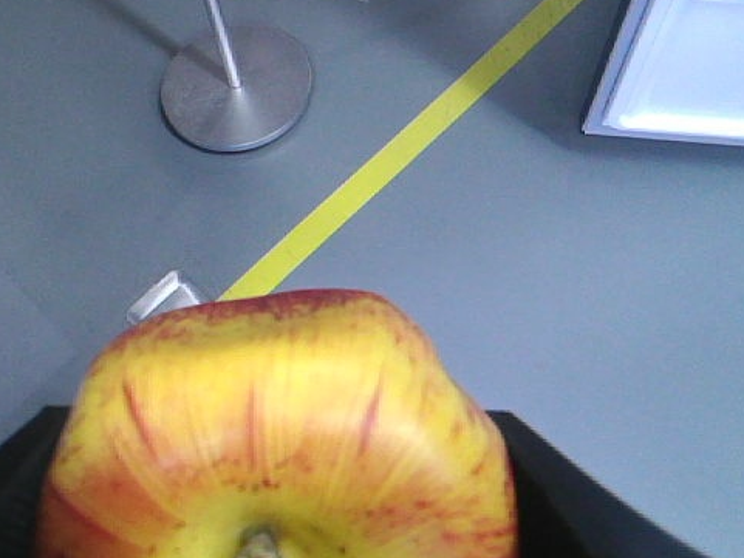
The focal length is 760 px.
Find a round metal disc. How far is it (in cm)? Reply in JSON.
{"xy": [223, 119], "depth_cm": 136.5}
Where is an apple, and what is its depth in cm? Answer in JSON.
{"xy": [277, 492], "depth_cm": 9.4}
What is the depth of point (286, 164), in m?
1.341
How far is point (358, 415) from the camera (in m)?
0.094
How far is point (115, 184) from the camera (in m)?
1.367
